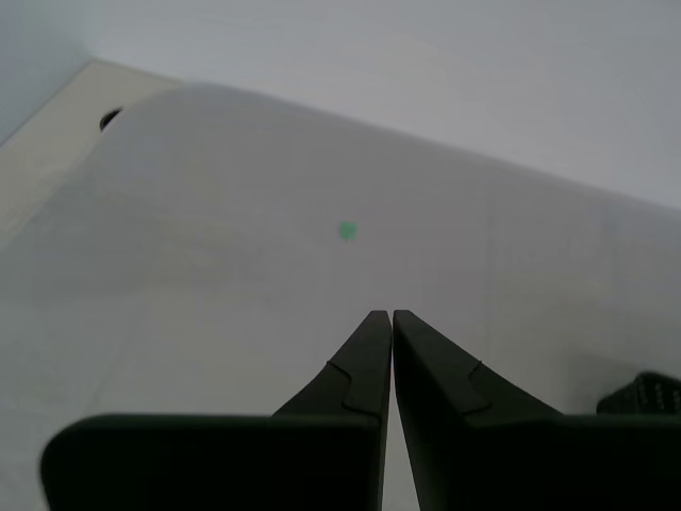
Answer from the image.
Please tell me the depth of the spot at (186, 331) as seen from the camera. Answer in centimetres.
34.3 centimetres
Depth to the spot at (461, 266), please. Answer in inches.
16.9 inches
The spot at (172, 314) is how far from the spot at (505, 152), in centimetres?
43.2 centimetres
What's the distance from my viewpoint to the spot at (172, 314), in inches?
13.8 inches
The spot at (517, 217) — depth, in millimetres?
482 millimetres
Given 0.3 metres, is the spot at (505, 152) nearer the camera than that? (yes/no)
no
